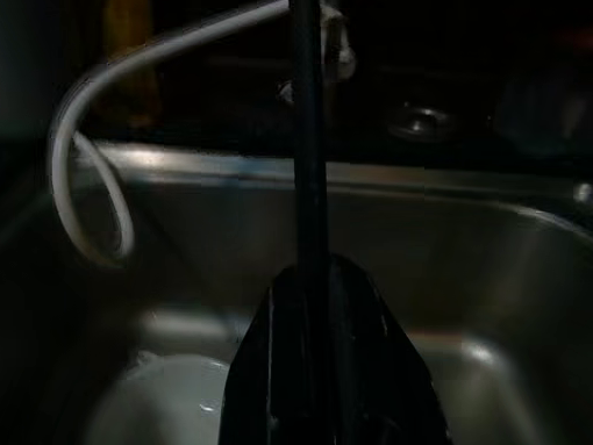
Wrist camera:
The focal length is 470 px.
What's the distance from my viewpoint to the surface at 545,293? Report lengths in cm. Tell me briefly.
I'd say 42.1 cm.
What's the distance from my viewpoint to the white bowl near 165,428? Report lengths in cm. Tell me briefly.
I'd say 41.8 cm.
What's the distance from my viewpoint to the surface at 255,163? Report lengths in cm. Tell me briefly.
I'd say 43.0 cm.
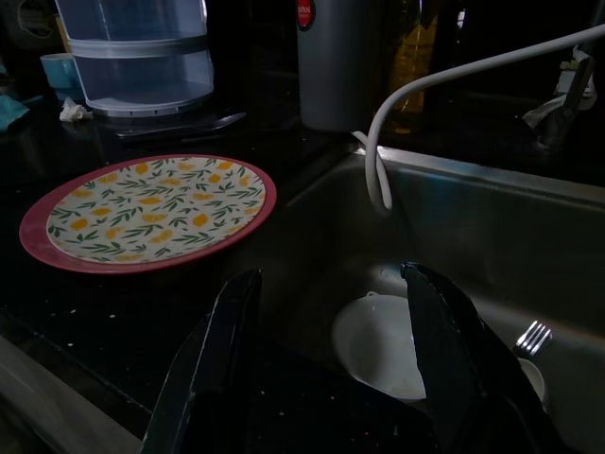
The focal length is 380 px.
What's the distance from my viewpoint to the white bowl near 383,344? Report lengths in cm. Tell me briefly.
I'd say 48.0 cm.
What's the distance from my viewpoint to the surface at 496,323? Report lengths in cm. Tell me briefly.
I'd say 49.7 cm.
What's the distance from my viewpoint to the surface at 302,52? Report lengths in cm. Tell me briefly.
I'd say 51.3 cm.
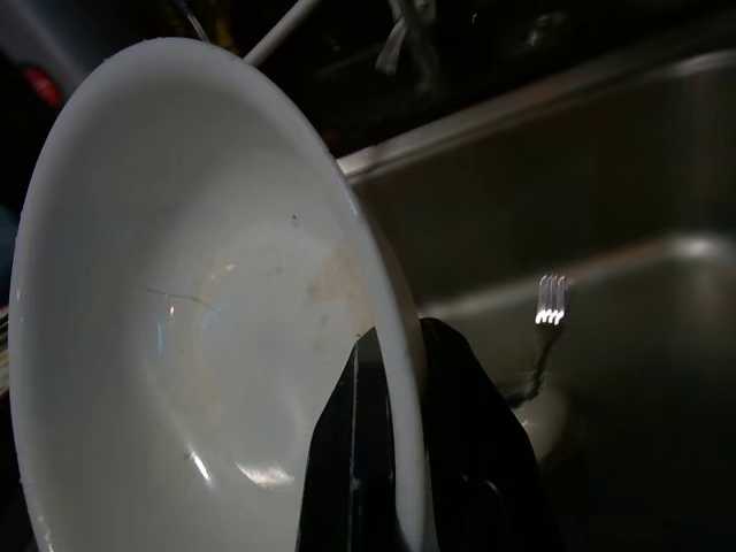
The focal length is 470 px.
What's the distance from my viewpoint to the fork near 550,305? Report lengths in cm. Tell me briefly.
I'd say 44.3 cm.
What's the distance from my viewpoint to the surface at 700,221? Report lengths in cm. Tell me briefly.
I'd say 39.6 cm.
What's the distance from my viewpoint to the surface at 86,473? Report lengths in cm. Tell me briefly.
I'd say 14.8 cm.
